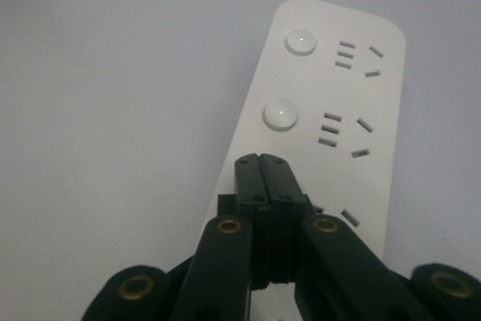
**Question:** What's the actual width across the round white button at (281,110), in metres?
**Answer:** 0.014

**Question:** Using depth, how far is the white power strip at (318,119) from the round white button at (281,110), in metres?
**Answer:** 0.017

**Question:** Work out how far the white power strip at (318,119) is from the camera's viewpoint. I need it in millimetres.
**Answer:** 127

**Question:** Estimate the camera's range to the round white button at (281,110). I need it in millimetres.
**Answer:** 126

